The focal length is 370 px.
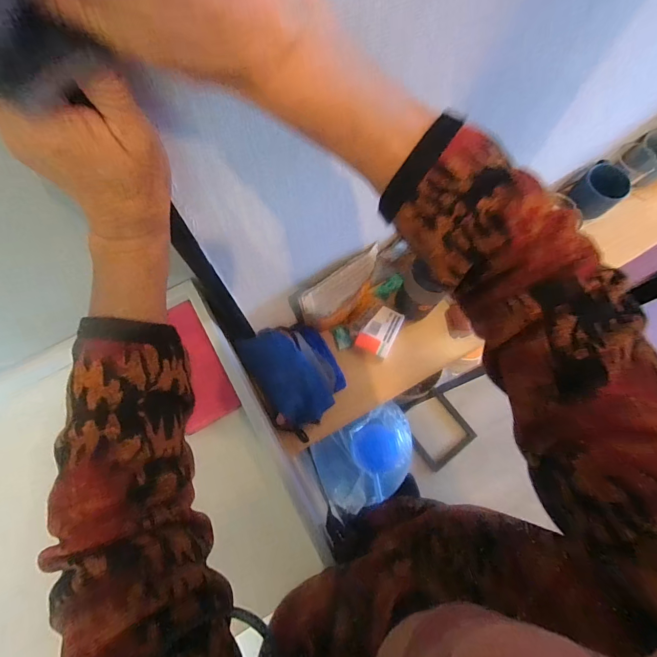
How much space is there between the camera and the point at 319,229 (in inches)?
16.83

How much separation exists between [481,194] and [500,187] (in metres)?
0.011

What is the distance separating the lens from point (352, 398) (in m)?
0.606

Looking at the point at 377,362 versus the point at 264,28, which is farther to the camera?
the point at 377,362

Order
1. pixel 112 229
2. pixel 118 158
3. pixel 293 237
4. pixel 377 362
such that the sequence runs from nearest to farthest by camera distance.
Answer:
pixel 118 158
pixel 112 229
pixel 293 237
pixel 377 362

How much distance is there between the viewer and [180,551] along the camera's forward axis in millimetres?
233

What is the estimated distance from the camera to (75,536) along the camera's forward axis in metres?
0.217

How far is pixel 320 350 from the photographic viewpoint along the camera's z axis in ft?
2.021

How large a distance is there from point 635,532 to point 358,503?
0.694m

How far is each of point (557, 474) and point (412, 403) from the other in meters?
0.770

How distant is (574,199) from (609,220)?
0.101 m

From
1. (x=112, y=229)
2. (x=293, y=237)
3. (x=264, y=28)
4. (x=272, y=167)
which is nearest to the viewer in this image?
(x=264, y=28)

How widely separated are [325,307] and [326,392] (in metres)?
0.132

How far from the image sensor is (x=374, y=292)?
65.3cm

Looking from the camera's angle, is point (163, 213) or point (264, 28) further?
point (163, 213)

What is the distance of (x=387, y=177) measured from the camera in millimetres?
202

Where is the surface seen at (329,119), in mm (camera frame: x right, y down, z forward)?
(1, -103, 180)

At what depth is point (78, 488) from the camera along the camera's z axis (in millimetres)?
223

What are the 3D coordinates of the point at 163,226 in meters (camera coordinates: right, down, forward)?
(-0.104, -0.065, 0.231)

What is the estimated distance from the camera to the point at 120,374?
0.230 meters

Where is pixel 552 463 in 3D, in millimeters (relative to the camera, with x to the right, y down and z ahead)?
(123, 74, 202)

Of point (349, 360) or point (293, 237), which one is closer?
point (293, 237)

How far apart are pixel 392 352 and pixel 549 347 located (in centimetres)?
43.2
